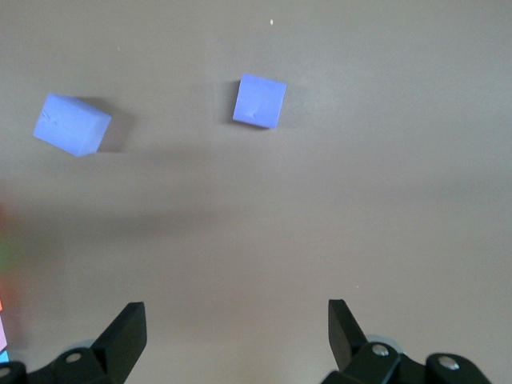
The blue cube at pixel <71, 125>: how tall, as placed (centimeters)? 5.9 cm
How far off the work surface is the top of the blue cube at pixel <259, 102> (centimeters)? 5.7 cm
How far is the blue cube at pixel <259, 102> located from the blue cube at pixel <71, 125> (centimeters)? 24.4 cm
